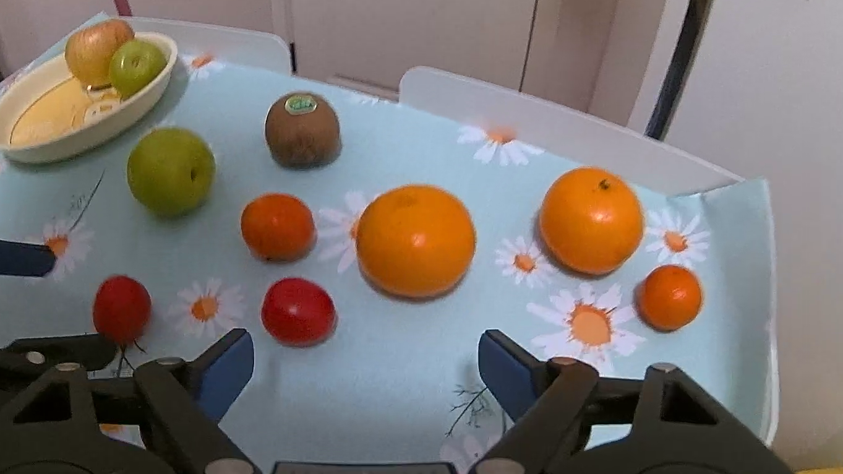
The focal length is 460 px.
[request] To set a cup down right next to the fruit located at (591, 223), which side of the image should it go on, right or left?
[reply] Right
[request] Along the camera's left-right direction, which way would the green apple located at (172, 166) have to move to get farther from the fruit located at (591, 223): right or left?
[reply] Left
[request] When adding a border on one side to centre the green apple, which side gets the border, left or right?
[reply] Left
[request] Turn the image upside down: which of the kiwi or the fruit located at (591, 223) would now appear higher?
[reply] The fruit
